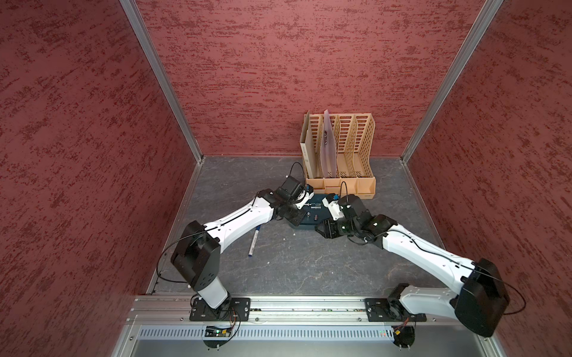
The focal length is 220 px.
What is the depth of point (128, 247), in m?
0.74
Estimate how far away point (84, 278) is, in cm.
58.2
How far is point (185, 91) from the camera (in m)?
0.97
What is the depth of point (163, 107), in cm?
93.5
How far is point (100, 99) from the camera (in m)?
0.63
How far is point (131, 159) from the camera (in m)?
0.75
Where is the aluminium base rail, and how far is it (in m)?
(262, 309), 0.764 m
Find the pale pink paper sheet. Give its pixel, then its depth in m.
(328, 146), 1.171 m
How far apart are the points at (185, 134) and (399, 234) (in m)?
1.07
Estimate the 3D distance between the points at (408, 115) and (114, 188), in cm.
124.0
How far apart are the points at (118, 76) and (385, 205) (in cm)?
115.2
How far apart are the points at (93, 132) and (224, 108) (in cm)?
52.5
